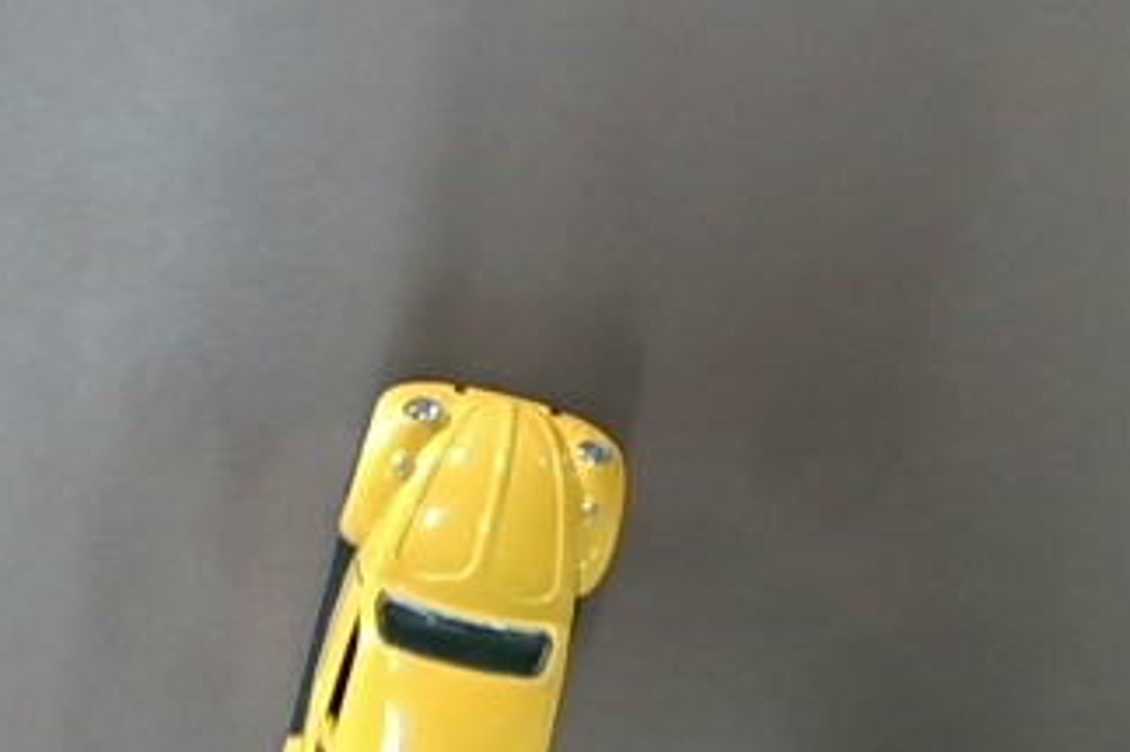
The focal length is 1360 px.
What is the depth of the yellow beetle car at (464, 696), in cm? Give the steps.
Real span ~ 4.2 cm
Edge pixels: (311, 652), (553, 722)
Span in pixels = sqrt((553 - 311)**2 + (722 - 652)**2) = 252 px
Distance = focal length * real span / span in pixels = 1360 * 4.2 / 252 = 22.7 cm
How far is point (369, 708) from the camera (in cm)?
22.0
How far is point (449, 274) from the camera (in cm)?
24.7
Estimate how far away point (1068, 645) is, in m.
0.260
